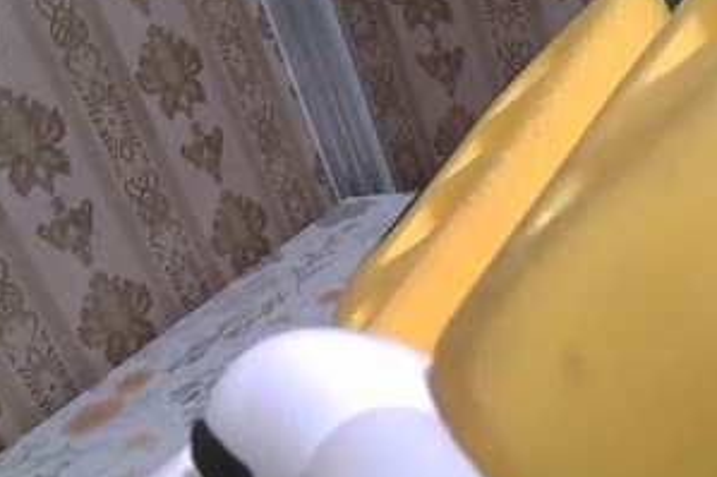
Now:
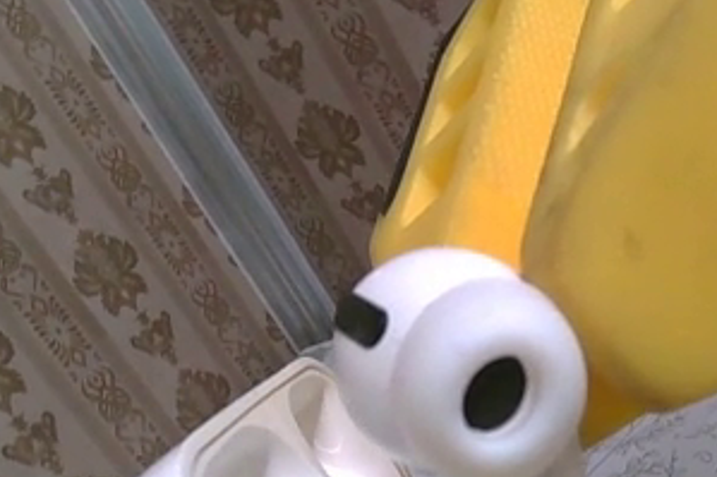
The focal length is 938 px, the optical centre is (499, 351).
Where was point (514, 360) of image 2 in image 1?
moved
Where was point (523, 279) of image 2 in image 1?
moved
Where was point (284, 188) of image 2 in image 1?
[361, 28]
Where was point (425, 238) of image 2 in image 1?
moved
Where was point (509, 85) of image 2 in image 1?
moved
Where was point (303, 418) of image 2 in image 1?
moved
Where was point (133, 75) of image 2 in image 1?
out of view
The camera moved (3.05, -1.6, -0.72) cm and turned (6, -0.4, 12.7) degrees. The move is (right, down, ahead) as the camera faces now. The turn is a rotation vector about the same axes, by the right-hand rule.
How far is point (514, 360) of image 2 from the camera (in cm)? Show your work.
Match in image 1: it moved, so can't triangulate
Estimated depth ≈ 5.6 cm
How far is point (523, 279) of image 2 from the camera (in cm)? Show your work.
Match in image 1: it moved, so can't triangulate
Estimated depth ≈ 6.1 cm
